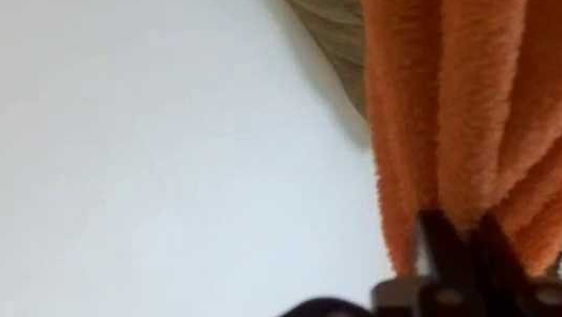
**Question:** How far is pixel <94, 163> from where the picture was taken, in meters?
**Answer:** about 0.754 meters

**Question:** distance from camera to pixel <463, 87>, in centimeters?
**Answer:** about 16.0 centimeters

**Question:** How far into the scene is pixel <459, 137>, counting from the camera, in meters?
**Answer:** about 0.163 meters

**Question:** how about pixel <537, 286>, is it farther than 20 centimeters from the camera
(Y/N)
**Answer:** N

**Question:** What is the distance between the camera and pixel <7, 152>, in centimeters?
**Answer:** about 69.3 centimeters

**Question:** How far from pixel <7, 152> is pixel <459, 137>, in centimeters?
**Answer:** about 59.9 centimeters

